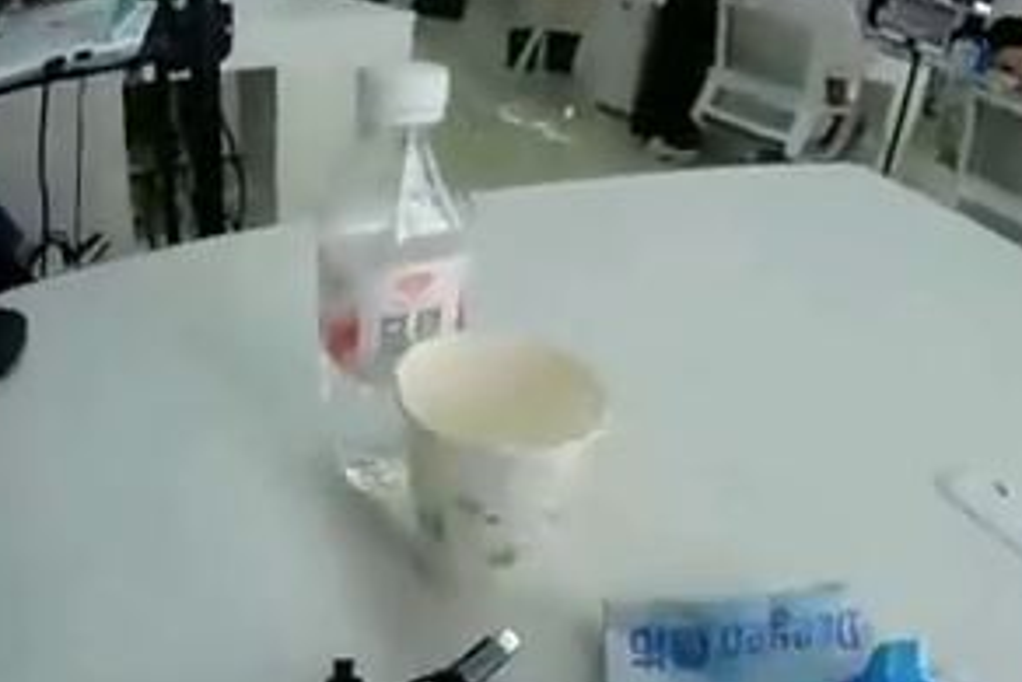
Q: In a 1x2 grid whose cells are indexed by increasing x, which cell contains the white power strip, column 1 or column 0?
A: column 1
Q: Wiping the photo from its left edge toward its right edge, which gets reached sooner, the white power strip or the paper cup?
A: the paper cup
